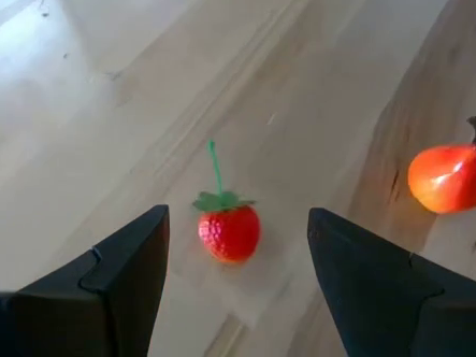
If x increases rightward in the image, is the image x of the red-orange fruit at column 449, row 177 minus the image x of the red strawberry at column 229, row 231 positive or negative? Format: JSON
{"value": "positive"}
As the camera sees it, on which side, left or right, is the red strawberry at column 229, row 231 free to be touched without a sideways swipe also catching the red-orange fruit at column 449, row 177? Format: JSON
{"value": "left"}
